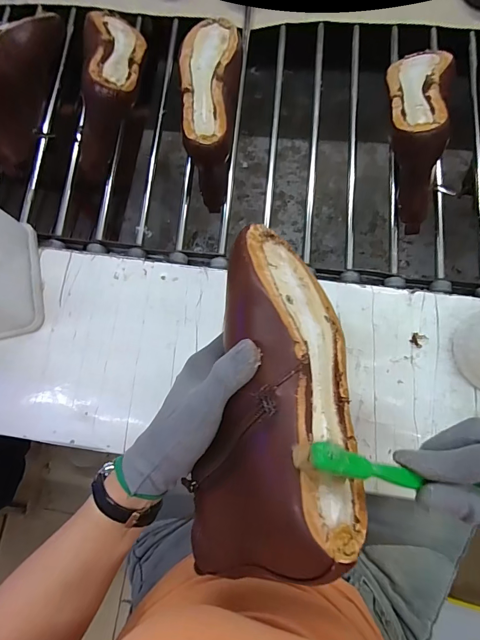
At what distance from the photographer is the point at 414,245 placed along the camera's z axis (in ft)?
2.18

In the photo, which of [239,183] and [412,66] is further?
[239,183]

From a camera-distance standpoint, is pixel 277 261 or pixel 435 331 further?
pixel 435 331

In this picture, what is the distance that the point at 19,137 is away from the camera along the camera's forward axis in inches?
21.57

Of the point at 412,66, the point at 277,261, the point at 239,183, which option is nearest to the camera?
the point at 277,261

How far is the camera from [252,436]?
0.742 ft

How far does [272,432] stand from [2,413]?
37.4cm

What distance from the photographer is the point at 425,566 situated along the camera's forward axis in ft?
1.42

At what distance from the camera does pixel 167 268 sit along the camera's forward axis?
46.1 cm

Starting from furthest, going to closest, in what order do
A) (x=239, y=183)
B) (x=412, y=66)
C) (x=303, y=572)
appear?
(x=239, y=183) → (x=412, y=66) → (x=303, y=572)

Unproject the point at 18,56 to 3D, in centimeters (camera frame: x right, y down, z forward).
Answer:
(-32.1, -38.2, 52.7)

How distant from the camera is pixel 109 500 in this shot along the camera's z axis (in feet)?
0.86

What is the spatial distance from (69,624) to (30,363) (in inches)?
10.81

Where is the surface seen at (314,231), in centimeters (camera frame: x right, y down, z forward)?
(13.9, -16.5, 68.0)

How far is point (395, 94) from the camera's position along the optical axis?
0.46m

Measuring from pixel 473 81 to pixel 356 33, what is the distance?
0.634 feet

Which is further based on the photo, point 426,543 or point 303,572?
point 426,543

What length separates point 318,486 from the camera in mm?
201

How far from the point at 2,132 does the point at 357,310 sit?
1.827ft

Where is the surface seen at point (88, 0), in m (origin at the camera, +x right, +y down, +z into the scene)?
(-0.262, -0.552, 0.627)

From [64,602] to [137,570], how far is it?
0.803ft

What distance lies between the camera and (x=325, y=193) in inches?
27.33

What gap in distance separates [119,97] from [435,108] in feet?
1.25
